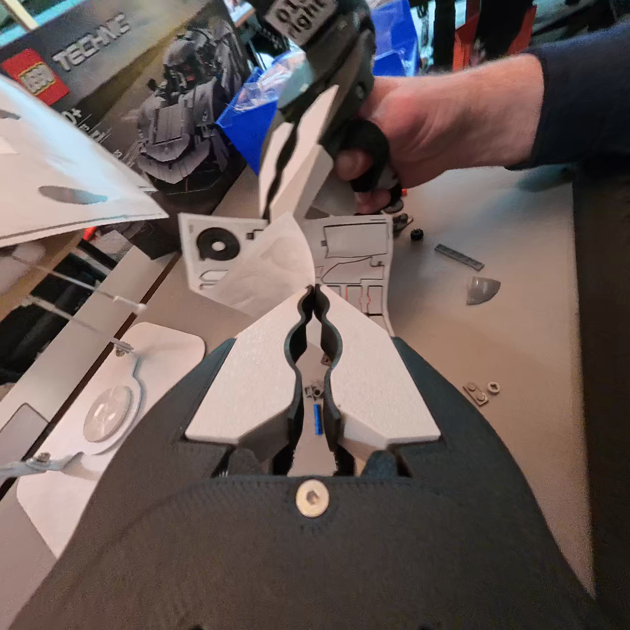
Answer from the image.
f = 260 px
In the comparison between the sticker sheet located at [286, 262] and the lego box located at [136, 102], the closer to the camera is the sticker sheet.
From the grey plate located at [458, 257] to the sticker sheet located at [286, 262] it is 192 millimetres.
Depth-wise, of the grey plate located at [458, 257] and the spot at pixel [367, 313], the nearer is the spot at pixel [367, 313].
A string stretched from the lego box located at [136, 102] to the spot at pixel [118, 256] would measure 2402 millimetres.
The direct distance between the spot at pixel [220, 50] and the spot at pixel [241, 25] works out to 2051 millimetres.
